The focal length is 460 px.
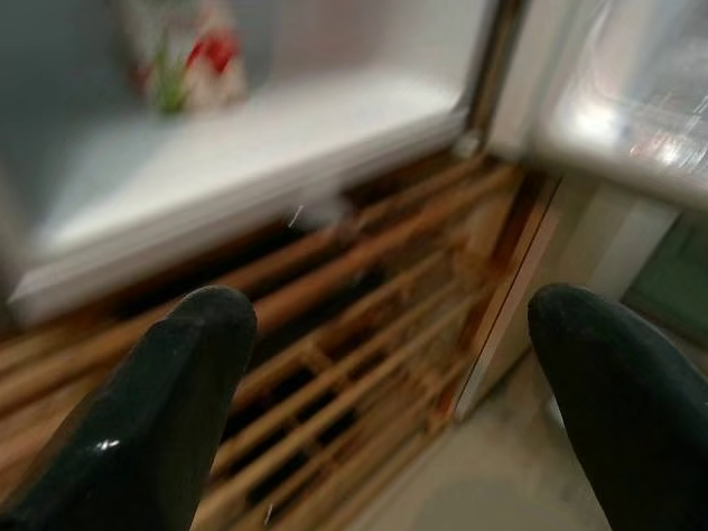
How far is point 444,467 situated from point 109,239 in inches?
30.68

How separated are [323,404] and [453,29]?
0.339 m

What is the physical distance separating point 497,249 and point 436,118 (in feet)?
0.789

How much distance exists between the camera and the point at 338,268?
0.975ft

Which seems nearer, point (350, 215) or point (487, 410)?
point (350, 215)

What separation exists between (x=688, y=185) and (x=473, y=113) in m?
0.159

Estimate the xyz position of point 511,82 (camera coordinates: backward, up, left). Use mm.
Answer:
(-325, 131, -113)

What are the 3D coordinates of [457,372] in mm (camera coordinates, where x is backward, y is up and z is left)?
(-735, -173, -167)

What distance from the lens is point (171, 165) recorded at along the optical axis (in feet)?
0.940

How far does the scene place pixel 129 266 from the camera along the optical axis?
24.7 centimetres

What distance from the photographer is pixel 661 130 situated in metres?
0.291

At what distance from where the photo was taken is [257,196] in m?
0.289

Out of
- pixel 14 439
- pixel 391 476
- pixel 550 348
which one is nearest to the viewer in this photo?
pixel 550 348

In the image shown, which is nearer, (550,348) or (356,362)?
(550,348)

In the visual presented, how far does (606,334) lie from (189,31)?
355mm

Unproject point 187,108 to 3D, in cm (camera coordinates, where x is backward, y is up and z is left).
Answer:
(-32.7, 11.3, 11.9)

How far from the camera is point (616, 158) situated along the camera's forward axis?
0.303m

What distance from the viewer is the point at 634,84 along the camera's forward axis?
0.944 ft

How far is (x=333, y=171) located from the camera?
1.089 ft

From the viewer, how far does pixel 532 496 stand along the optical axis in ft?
2.721

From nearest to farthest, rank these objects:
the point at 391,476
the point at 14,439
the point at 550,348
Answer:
1. the point at 550,348
2. the point at 14,439
3. the point at 391,476

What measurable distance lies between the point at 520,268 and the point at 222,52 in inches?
16.35

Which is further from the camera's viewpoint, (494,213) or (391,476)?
(391,476)
